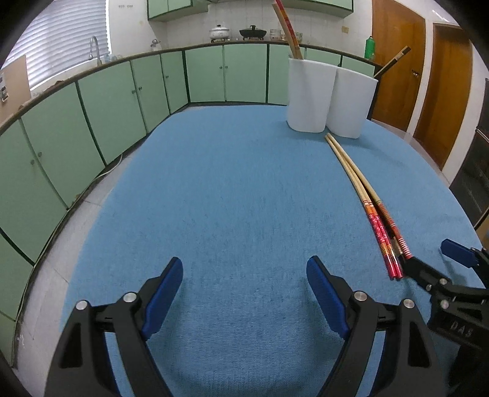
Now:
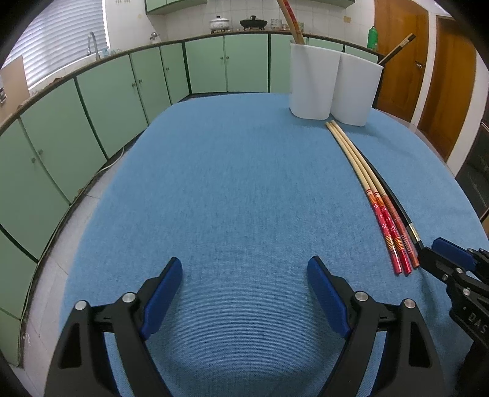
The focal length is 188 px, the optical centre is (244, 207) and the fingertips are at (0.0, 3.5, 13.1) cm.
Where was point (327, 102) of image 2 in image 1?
[323, 115]
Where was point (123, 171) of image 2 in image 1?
[125, 180]
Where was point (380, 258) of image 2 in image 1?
[370, 265]
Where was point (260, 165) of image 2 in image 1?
[258, 178]
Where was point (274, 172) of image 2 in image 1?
[271, 183]
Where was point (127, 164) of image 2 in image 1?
[129, 173]
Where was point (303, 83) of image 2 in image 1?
[299, 97]
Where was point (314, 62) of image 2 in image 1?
[311, 76]
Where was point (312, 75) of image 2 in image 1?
[308, 90]
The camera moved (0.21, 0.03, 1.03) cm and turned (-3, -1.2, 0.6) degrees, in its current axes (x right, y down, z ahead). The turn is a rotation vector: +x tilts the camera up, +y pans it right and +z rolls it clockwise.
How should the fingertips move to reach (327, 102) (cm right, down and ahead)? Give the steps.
Same point in image 1: (323, 115)
Lens distortion: too large to triangulate
Depth by eye: about 23.9 cm
Right of the camera: about 13.0 cm
Down from the camera: about -16.5 cm
From the fingertips = (right, down, depth) - fingertips = (13.0, -16.5, 23.9) - (0.0, 3.5, 13.1) = (13.0, -20.0, 10.8) cm
Would the fingertips close on that exact spot? no
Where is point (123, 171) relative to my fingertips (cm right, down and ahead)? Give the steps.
Same point in image 1: (125, 180)
Lens distortion: too large to triangulate
Depth by eye: about 19.6 cm
Right of the camera: about -15.1 cm
Down from the camera: about -4.5 cm
From the fingertips = (right, down, depth) - fingertips = (-15.1, -4.5, 19.6) - (0.0, 3.5, 13.1) = (-15.1, -8.0, 6.5) cm
Would the fingertips close on that exact spot? no
